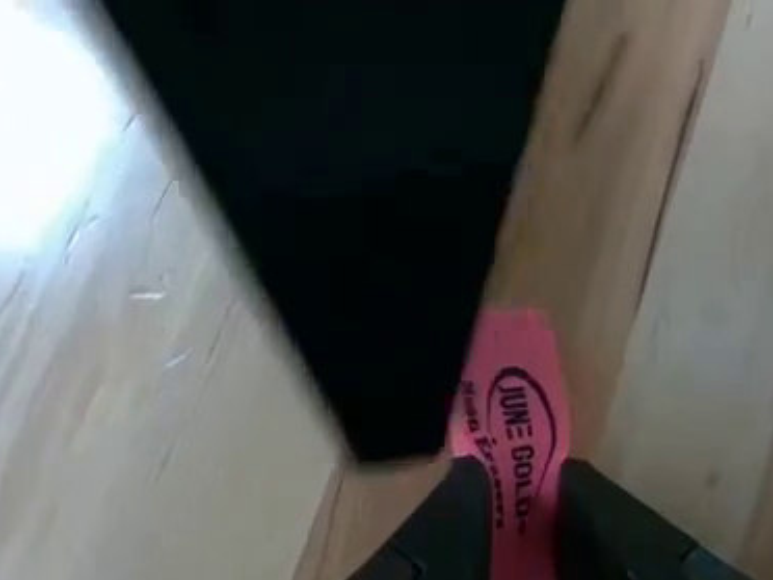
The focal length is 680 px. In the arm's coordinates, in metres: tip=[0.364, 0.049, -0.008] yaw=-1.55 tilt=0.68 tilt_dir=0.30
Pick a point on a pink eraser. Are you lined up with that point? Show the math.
Pink eraser: pixel (514, 425)
Going straight down, the gripper lands at: (528, 496)
Gap right in the picture ≈ -0.002 m
Gap up in the picture ≈ 0.013 m
Picture right, in the arm's axes = (cos(yaw), sin(yaw)) = (cos(-1.55), sin(-1.55)) = (0.021, -1.000)
Picture up, in the arm's axes = (-sin(yaw), cos(yaw)) = (1.000, 0.021)
Move = gap right * picture right + gap up * picture up = -0.002 * (0.021, -1.000) + 0.013 * (1.000, 0.021) = (0.013, 0.002) m
New position = tip + move = (0.364, 0.049) + (0.013, 0.002) = (0.377, 0.051) m
Distance to move = sqrt(0.013^2 + 0.002^2) = 0.013 m
Lined up (within 0.02 m)? 0.013 < 0.02, so yes
